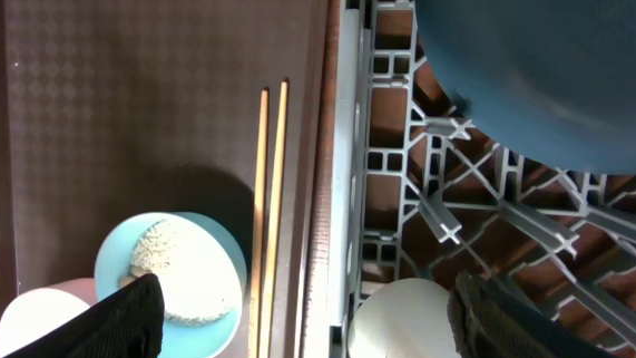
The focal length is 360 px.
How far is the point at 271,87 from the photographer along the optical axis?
0.27 metres

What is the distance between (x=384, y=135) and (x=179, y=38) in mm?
178

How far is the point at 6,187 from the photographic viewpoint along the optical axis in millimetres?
322

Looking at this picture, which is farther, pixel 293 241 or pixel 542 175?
pixel 293 241

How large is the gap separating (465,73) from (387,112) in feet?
0.29

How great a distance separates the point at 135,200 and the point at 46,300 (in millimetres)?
103

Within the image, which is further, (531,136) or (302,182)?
(302,182)

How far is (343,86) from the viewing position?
17.2cm

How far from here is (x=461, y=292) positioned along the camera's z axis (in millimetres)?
92

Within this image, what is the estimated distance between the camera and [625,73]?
0.476 feet

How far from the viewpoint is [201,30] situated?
27.5 cm

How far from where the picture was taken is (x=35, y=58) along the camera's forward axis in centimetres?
29.9

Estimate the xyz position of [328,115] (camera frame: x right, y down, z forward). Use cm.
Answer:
(0.7, -4.7, 26.9)

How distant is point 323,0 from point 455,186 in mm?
163

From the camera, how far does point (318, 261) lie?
0.948ft

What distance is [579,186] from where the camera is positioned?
24.3cm

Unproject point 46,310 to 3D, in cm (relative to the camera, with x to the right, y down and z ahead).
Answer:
(-21.9, 10.6, 28.0)

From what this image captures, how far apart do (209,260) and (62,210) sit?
0.15 m

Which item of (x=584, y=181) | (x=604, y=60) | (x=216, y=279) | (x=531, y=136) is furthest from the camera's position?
(x=216, y=279)

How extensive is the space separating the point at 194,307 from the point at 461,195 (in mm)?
229

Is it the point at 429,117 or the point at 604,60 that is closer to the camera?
the point at 604,60

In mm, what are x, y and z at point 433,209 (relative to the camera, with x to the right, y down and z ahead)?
(71, 18, 224)

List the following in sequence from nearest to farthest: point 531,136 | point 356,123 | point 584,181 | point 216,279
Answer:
point 531,136 → point 356,123 → point 584,181 → point 216,279
